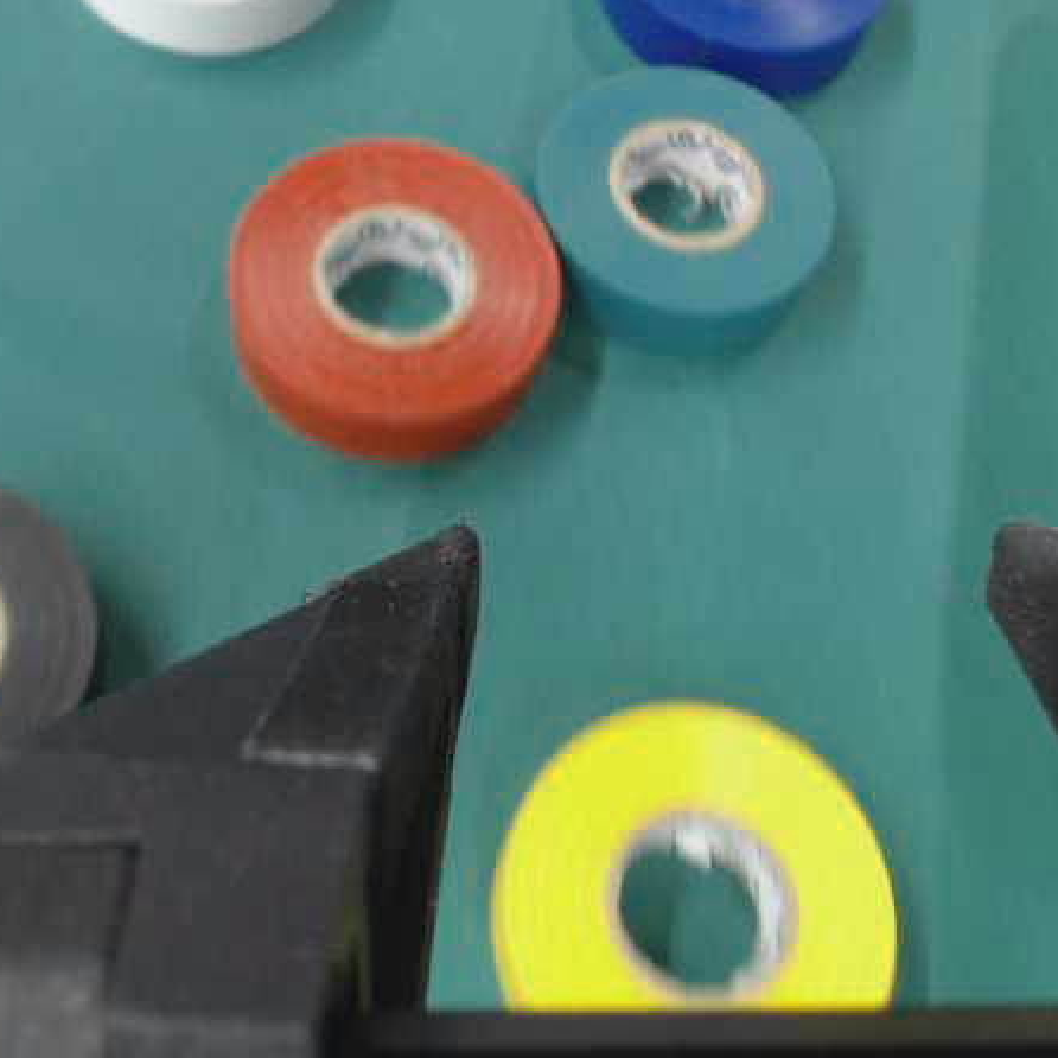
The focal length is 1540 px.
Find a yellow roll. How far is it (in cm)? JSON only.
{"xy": [791, 784], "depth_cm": 29.9}
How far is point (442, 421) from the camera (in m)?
0.33
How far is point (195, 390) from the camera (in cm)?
34.8
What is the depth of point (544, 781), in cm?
29.5
